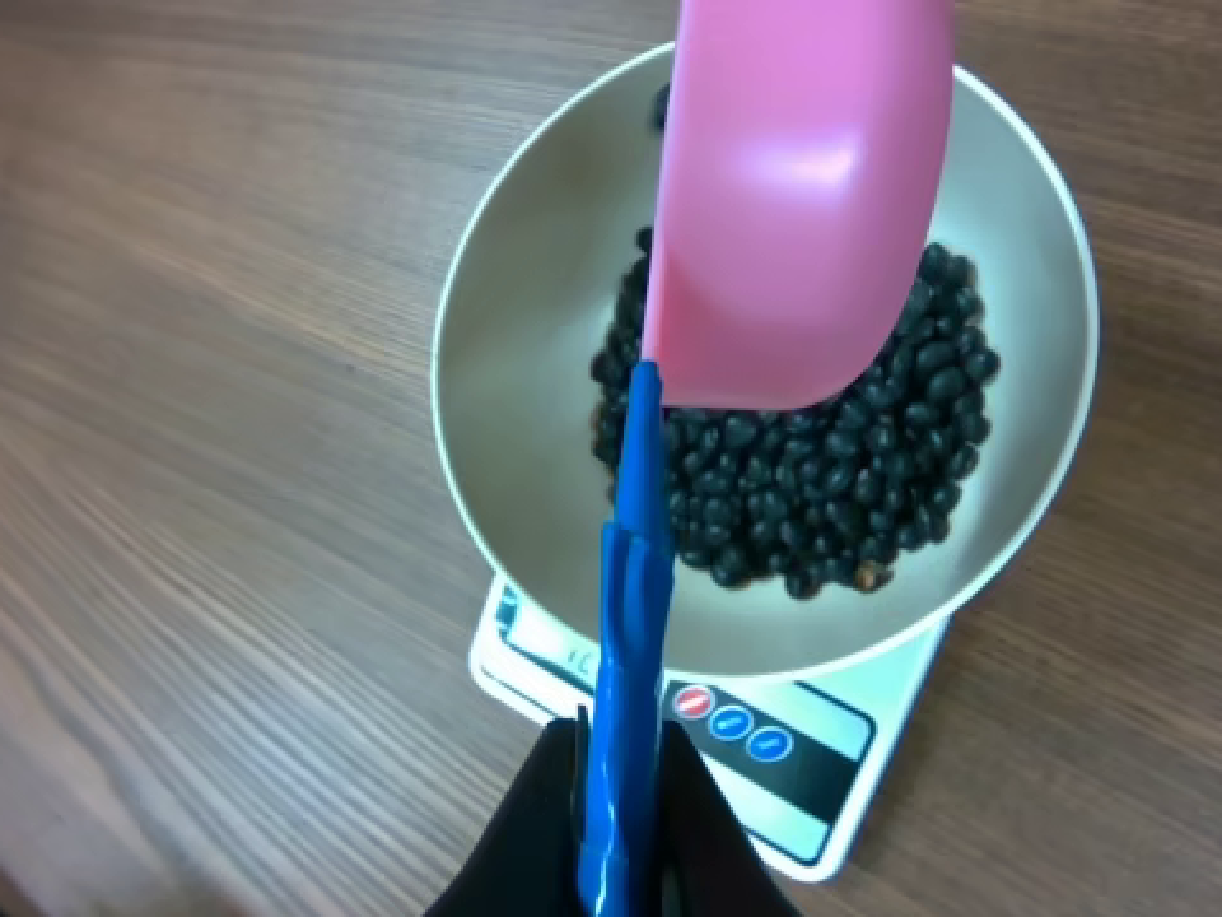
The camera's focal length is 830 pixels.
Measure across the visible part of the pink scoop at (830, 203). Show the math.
Real size ≈ 3.9 cm
Edges: (661, 187), (930, 214)
Size in pixels = √((930 - 661)² + (214 - 187)²) = 270 px
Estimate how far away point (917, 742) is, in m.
0.271
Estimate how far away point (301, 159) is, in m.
0.412
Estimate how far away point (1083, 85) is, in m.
0.273
